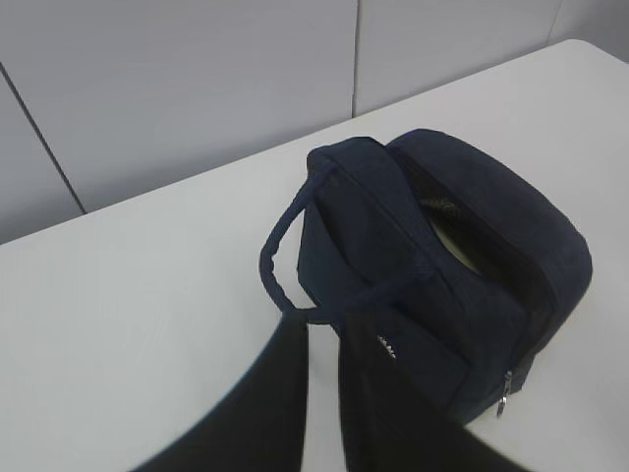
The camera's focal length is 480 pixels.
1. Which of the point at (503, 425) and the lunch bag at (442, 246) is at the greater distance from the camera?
the point at (503, 425)
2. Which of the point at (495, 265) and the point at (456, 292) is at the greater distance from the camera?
the point at (495, 265)
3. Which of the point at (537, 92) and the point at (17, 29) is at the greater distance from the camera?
the point at (537, 92)
